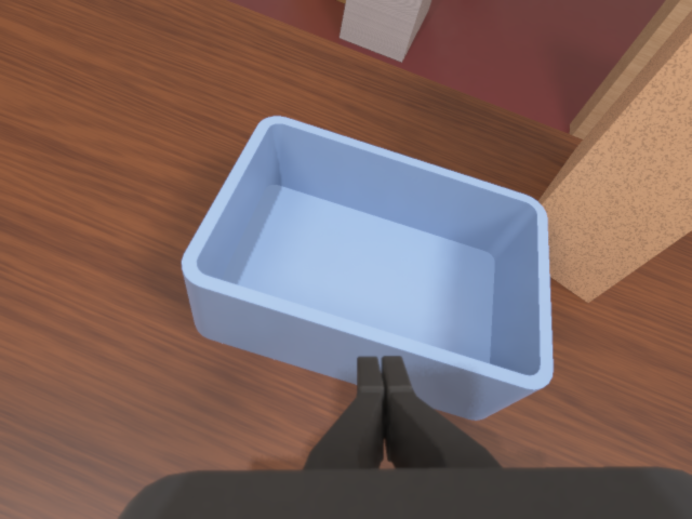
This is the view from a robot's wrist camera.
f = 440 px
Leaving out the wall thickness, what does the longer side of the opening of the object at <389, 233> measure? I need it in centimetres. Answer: 14.1
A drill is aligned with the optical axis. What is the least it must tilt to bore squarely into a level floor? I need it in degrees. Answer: 35
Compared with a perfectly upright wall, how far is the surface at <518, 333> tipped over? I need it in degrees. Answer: 0
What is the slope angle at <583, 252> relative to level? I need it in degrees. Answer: 90
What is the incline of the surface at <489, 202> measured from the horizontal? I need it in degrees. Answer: 90
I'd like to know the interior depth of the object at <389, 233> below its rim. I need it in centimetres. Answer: 4.5
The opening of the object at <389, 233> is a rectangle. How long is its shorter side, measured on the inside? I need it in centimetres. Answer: 9.4
